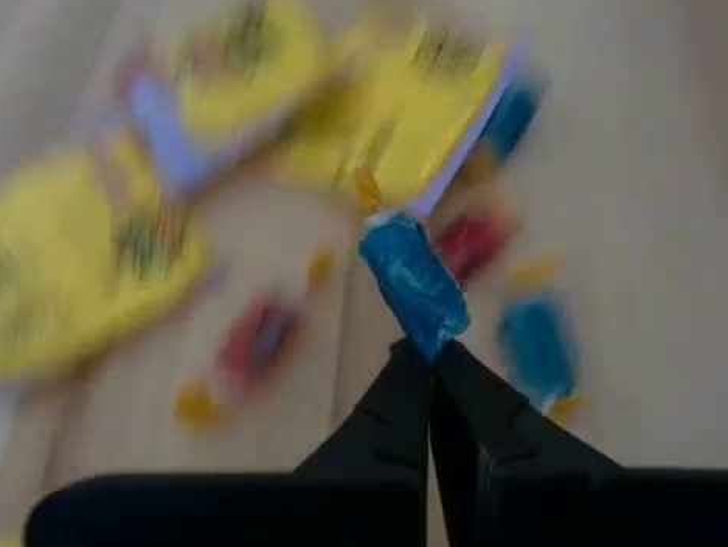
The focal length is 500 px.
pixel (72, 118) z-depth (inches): 7.7
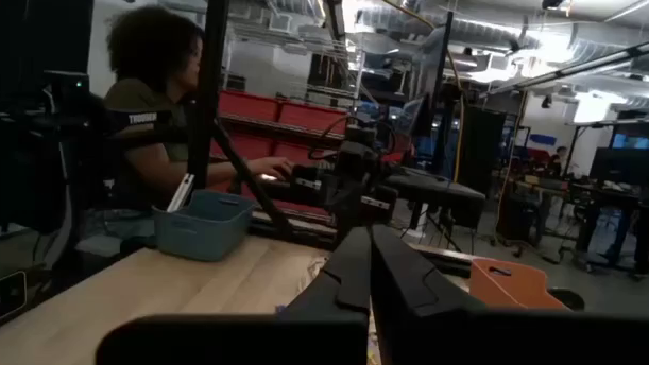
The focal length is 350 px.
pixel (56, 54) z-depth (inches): 91.7
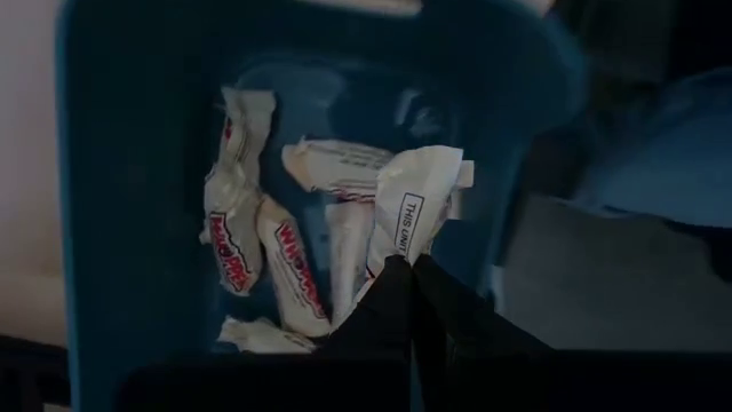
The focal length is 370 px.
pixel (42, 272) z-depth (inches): 7.9
